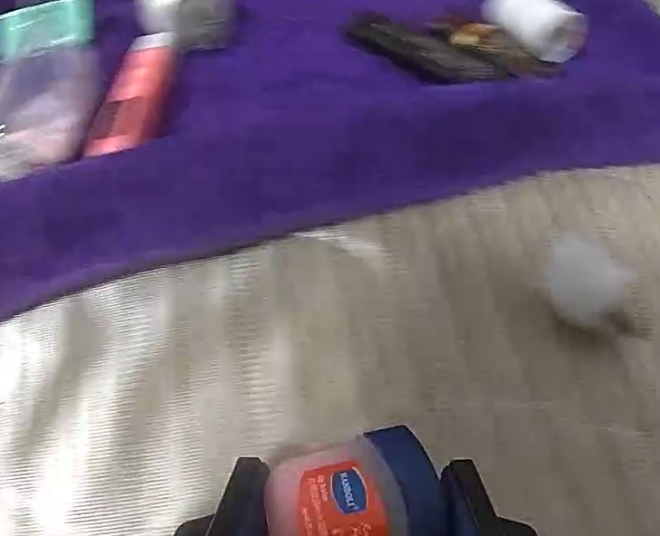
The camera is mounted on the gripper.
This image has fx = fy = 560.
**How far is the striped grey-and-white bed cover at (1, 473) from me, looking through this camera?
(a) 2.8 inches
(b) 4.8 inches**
(b)

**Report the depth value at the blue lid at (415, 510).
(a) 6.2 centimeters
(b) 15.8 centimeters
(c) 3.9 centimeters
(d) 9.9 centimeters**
(d)

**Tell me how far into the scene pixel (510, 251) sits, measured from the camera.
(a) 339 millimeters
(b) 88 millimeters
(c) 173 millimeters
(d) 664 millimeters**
(c)

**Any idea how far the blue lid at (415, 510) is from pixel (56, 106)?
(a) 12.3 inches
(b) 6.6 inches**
(b)

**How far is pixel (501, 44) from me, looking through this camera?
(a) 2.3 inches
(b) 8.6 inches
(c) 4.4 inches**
(b)

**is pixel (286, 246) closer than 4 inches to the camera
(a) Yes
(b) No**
(b)

